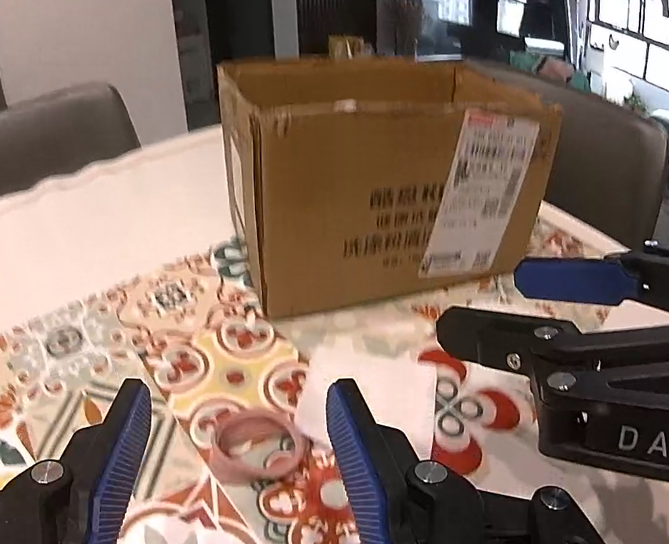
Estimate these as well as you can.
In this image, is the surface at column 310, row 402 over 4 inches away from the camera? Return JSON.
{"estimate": true}
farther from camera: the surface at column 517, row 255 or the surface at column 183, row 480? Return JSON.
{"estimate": "surface at column 517, row 255"}
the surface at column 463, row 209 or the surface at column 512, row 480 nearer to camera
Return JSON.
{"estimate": "surface at column 512, row 480"}
